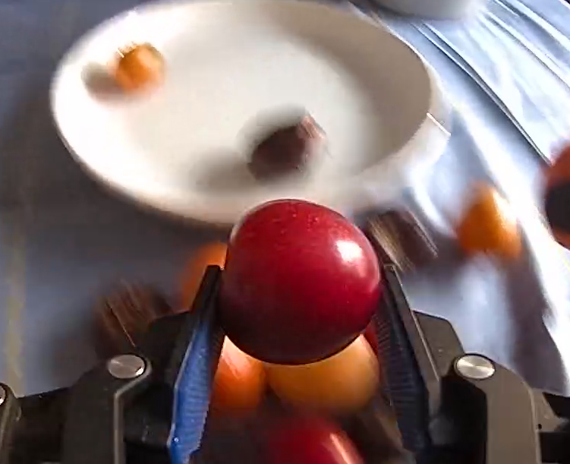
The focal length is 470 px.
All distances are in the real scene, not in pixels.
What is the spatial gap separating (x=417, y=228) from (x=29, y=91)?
304mm

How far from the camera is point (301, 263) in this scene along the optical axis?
0.098 metres

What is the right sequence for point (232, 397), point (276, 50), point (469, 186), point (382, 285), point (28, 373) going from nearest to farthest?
point (382, 285), point (232, 397), point (28, 373), point (469, 186), point (276, 50)

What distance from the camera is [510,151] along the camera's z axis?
30.6 cm

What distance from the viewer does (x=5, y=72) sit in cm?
33.6

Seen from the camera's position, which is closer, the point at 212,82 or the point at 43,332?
the point at 43,332

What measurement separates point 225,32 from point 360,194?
22.1cm

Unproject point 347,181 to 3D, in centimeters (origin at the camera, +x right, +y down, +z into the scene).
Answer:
(3.5, -2.8, 26.4)

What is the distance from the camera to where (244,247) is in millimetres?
102

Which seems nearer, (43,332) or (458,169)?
(43,332)

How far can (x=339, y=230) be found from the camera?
0.342 ft

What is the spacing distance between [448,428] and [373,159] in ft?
0.730

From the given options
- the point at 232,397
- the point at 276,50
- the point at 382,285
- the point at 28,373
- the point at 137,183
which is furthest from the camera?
the point at 276,50

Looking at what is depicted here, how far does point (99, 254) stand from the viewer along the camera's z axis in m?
0.235

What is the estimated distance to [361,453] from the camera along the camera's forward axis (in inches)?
6.58

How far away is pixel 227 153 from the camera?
0.931 feet

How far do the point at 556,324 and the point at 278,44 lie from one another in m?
0.296

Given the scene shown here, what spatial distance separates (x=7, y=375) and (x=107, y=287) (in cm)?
7.0

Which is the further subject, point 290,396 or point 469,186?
point 469,186

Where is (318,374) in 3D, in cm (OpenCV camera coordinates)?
(1.2, 5.5, 17.3)

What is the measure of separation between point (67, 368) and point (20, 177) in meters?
0.137

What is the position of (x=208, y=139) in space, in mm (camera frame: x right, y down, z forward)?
(-49, -58, 290)

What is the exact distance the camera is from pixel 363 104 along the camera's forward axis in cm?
32.1
